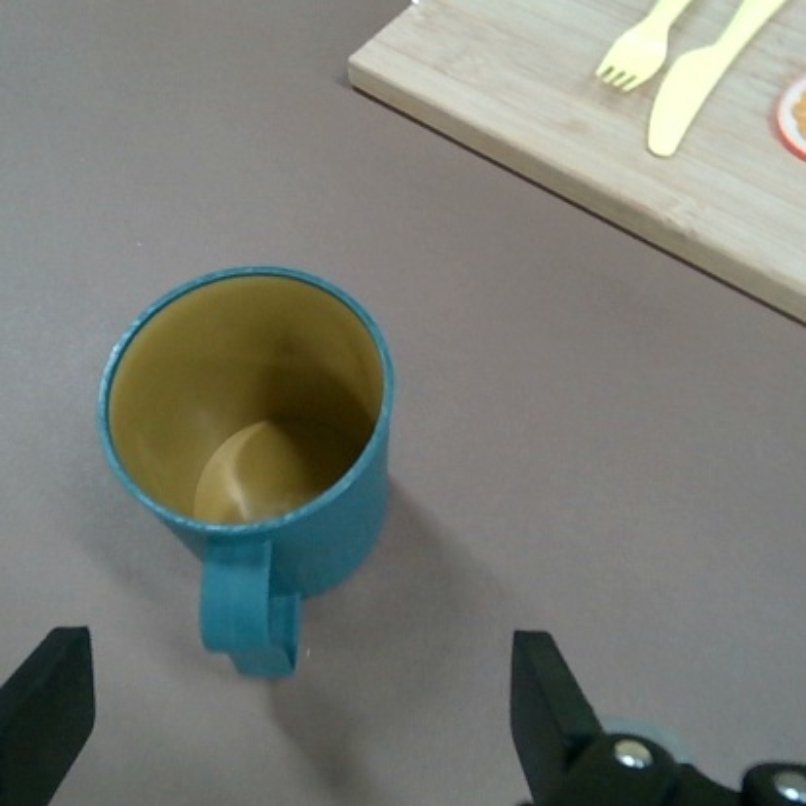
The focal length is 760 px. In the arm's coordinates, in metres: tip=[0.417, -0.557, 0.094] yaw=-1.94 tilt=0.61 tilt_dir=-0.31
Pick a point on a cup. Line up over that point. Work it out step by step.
Cup: at (250, 423)
Spot straight below the gripper: (333, 727)
Error right in the image ≈ -0.032 m
Error up in the image ≈ 0.113 m
Image right, in the arm's axes = (cos(yaw), sin(yaw)) = (cos(-1.94), sin(-1.94)) = (-0.361, -0.933)
Image up, in the arm's axes = (-sin(yaw), cos(yaw)) = (0.933, -0.361)
Move = error right × image right + error up × image up = -0.032 × (-0.361, -0.933) + 0.113 × (0.933, -0.361) = (0.117, -0.011) m
Goal = tip + move = (0.417, -0.557) + (0.117, -0.011) = (0.534, -0.568) m
Distance to move = √(0.117² + (-0.011)²) = 0.118 m
Lined up already (within 0.02 m)? 0.118 ≥ 0.02, so no
